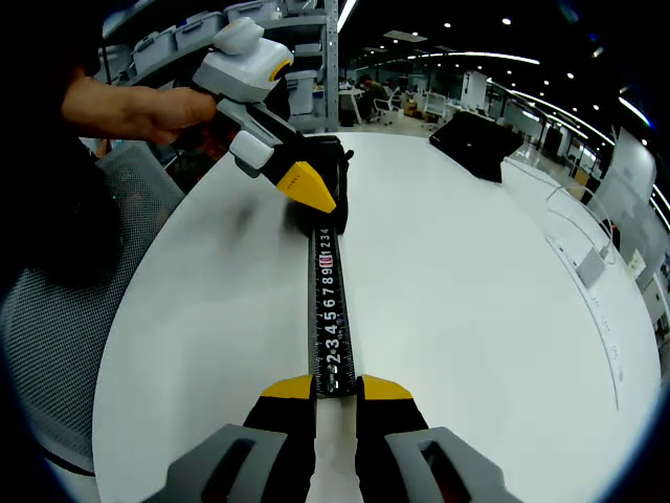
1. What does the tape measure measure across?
2.3 centimetres
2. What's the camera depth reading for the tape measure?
11.8 centimetres
